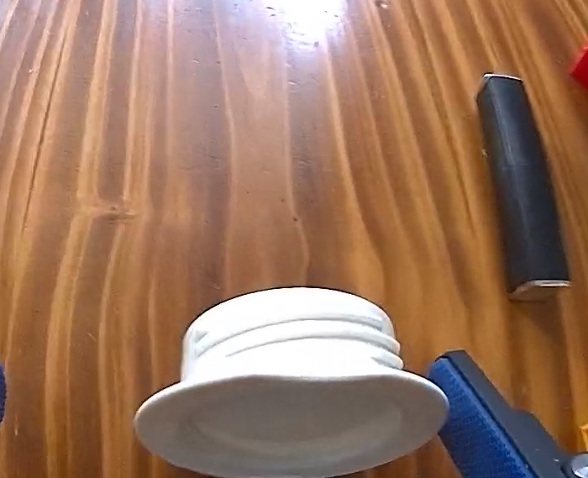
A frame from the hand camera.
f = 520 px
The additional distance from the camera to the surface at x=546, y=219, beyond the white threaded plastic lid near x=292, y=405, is 6.1 cm.
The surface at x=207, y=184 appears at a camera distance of 16.3 cm.
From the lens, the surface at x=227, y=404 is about 9.4 cm away.
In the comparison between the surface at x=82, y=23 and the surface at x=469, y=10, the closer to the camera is the surface at x=82, y=23.
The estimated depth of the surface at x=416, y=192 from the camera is 17.3 cm.
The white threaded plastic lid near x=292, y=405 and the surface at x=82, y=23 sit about 17.6 cm from each other.
